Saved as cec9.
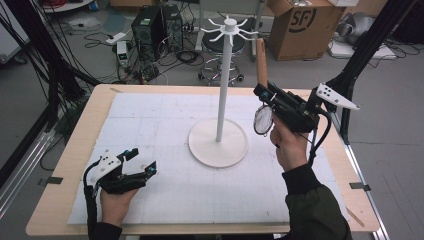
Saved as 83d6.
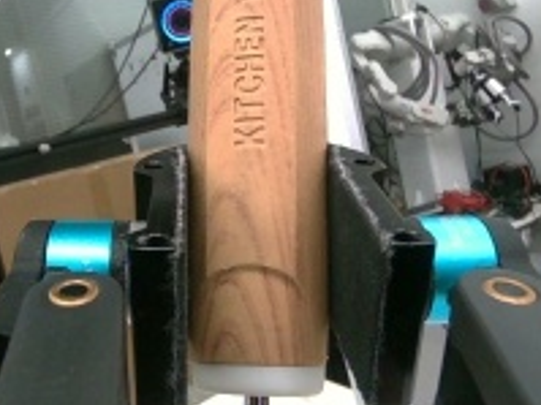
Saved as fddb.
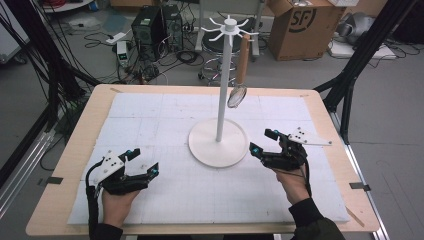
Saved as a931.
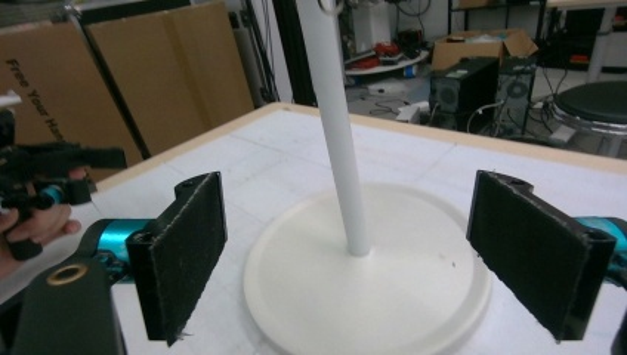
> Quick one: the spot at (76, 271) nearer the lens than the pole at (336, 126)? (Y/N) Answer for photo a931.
Y
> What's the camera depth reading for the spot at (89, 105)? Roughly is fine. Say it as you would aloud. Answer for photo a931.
five feet
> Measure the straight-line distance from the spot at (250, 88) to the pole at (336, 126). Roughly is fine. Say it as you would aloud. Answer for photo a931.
seven feet
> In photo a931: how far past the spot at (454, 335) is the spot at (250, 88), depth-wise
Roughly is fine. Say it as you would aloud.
seven feet
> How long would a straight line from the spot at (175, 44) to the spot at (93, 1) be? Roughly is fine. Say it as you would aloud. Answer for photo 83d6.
five feet
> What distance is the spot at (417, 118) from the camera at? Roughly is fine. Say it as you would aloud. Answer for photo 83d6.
ten feet
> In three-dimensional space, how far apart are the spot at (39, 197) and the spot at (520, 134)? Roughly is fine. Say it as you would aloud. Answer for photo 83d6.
nine feet
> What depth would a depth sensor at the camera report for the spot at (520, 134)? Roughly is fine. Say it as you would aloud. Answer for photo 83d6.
eleven feet
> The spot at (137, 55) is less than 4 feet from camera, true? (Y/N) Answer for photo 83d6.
N
